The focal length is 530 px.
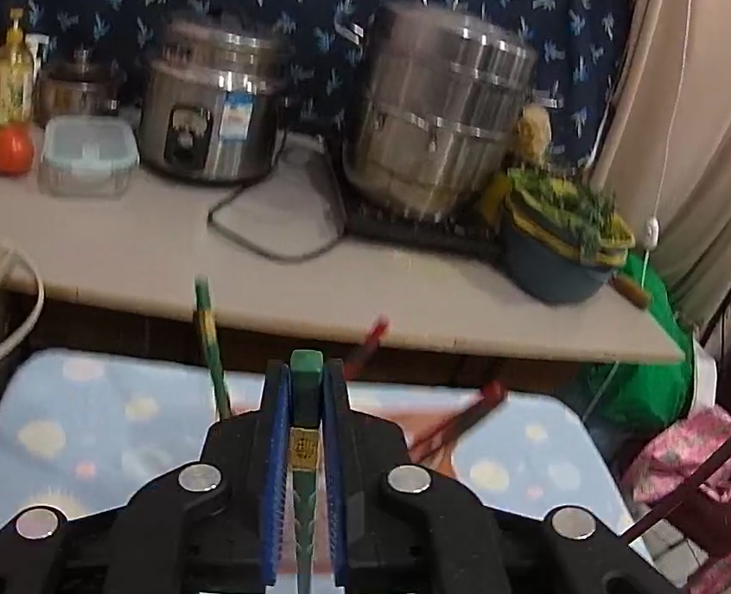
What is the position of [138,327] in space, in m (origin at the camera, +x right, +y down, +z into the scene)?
(-0.308, 0.047, 0.681)

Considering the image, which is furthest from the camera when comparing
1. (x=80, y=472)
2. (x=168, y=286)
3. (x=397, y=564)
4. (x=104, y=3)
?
(x=104, y=3)

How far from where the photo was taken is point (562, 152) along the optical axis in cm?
110.0

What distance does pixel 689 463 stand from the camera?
973 millimetres

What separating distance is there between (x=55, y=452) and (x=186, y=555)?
45.0 cm

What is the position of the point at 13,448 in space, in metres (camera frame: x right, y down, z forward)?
(-0.319, 0.152, 0.400)

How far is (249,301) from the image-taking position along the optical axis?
632mm

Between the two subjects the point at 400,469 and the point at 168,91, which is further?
the point at 168,91

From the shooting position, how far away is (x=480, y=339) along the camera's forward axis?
71.2 cm

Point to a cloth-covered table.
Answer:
(97,437)

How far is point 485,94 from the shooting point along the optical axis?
2.375 feet

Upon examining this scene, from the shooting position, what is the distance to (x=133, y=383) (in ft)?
1.70

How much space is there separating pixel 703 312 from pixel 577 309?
70.7 cm

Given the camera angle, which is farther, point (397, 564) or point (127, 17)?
point (127, 17)

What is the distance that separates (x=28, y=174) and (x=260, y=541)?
0.85 meters

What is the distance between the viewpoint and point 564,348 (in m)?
0.76

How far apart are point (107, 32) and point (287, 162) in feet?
1.58

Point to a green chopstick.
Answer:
[306, 506]

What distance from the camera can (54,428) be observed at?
1.433 feet
